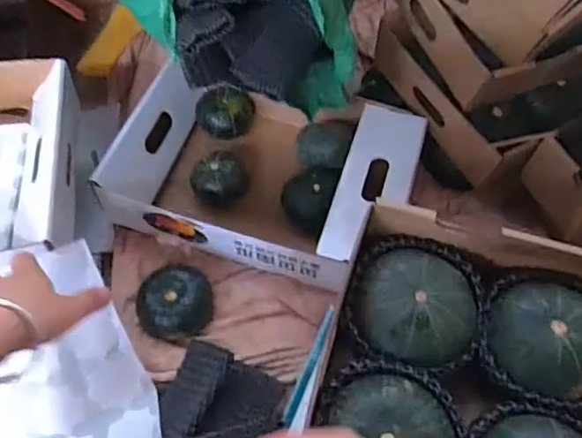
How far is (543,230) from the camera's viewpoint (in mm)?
746

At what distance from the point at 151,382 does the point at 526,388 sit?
0.40 m

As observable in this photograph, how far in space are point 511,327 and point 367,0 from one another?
757 mm

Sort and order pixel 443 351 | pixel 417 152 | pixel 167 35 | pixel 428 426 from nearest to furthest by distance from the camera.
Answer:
pixel 428 426
pixel 443 351
pixel 167 35
pixel 417 152

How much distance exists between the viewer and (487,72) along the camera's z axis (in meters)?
0.64

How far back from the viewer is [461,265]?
486 millimetres

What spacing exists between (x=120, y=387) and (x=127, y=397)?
15mm

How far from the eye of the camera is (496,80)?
2.096 feet

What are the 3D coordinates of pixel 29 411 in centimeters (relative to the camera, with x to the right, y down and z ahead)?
(-28.7, 21.0, 59.5)

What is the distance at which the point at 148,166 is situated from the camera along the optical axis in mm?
736

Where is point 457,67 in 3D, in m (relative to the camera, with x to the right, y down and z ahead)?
(0.207, -0.188, 0.676)

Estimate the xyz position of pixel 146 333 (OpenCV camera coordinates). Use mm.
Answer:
(-172, 136, 648)

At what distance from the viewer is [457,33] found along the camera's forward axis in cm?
66.1

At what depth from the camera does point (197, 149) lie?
809mm

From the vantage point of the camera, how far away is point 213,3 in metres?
0.59

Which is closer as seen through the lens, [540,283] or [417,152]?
[540,283]

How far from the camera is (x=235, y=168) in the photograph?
2.388 ft

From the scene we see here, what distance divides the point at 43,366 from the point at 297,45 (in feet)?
1.51

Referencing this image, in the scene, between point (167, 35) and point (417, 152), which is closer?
point (167, 35)

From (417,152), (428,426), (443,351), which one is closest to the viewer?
(428,426)

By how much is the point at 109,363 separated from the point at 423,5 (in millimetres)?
570

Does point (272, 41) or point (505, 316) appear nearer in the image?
point (505, 316)

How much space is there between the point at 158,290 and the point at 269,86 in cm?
27.4
